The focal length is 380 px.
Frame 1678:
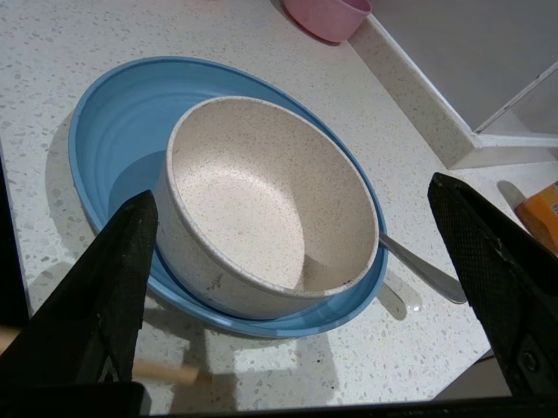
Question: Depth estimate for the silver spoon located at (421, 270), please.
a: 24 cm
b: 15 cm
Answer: a

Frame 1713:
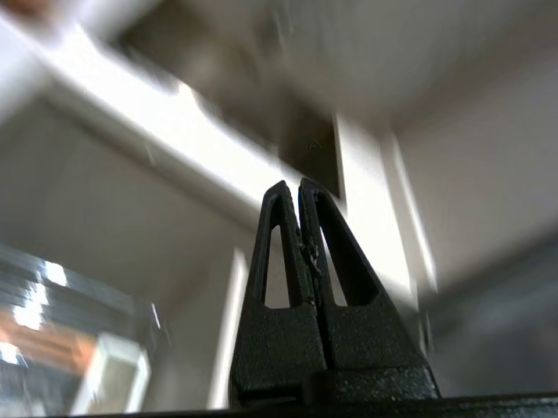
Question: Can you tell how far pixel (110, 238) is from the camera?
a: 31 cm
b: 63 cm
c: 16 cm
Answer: b

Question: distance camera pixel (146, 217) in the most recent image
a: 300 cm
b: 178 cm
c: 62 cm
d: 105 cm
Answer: c

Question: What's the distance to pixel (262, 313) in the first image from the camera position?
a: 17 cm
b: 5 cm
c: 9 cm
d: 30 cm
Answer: a

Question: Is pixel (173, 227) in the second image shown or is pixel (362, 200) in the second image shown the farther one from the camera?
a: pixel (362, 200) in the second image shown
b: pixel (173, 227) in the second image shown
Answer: a

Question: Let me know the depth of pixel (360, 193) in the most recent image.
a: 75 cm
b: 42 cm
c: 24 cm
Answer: a

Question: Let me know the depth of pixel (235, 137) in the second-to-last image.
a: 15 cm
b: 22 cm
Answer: b

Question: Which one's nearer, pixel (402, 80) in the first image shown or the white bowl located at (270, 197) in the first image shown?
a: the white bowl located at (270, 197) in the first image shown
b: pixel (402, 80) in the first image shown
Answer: a

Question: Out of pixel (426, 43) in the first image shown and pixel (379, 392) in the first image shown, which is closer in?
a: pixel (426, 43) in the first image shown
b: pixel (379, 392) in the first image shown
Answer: b

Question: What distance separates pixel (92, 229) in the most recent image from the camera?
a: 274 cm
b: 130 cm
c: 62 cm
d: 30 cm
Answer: c

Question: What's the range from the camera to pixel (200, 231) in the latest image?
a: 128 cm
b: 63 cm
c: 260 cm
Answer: b

